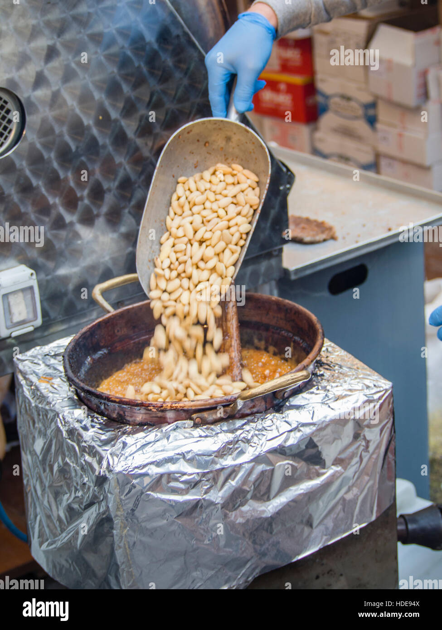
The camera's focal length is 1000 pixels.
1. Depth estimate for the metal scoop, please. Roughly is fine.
1.6 m
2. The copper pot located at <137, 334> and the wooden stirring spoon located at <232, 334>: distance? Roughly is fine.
0.2 m
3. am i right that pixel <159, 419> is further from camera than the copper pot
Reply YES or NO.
NO
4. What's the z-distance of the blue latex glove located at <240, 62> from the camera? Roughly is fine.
1.6 m
